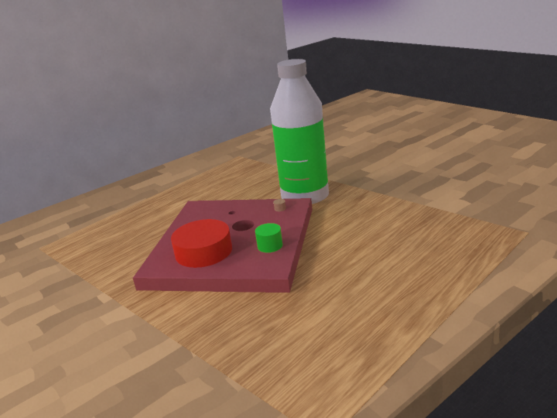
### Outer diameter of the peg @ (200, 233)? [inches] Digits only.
2.2

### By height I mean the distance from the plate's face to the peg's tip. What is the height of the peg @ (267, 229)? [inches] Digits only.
0.7

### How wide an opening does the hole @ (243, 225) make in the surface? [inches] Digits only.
0.9

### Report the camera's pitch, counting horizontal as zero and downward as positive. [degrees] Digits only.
27

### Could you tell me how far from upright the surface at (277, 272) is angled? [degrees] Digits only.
90

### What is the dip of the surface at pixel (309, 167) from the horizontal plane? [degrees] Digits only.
90

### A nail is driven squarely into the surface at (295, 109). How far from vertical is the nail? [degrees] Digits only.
64

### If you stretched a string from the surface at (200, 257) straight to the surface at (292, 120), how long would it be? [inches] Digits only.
7.1

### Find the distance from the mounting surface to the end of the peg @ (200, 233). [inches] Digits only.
0.8

